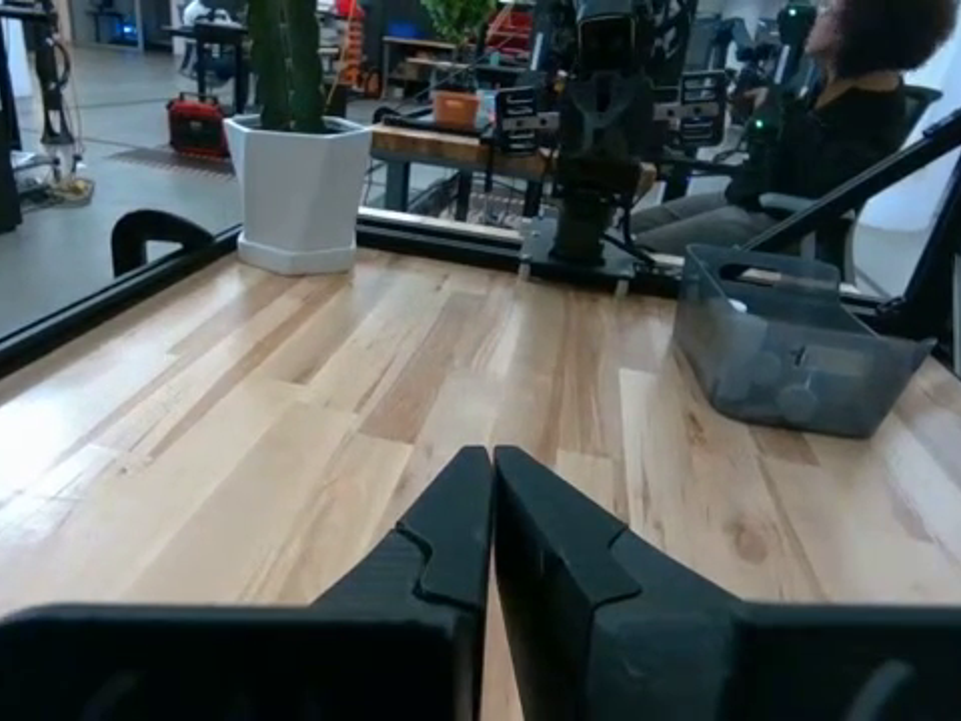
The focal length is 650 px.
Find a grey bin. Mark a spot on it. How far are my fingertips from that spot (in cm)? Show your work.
Where the fingertips would meet: pixel (501, 479), depth ~ 11.0 cm
Grey bin: pixel (793, 367), depth ~ 45.6 cm
Ahead = object depth - fingertip depth = 45.6 - 11.0 = 34.6 cm
Right of the fingertips ~ 24.0 cm
Down from the fingertips ~ -1.8 cm
Straight-line distance = sqrt(ahead**2 + right**2 + down**2) = sqrt(34.6**2 + 24.0**2 + (-1.8)**2) = 42.1 cm
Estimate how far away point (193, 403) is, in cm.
42.8
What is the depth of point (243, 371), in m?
0.475
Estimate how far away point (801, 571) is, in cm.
34.3
